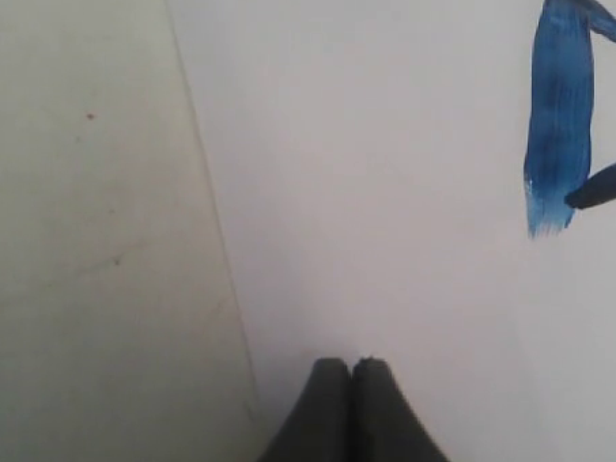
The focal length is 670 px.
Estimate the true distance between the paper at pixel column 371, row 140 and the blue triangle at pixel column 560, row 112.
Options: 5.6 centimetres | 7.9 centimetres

7.9 centimetres

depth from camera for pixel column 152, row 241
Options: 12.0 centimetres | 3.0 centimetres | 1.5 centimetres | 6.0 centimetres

12.0 centimetres

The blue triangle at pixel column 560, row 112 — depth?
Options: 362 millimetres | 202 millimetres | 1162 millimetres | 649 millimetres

202 millimetres

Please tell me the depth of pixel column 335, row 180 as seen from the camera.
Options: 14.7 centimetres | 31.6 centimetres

14.7 centimetres

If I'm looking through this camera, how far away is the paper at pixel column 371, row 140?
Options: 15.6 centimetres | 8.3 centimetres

15.6 centimetres

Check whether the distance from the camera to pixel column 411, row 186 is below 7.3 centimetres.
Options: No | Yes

No

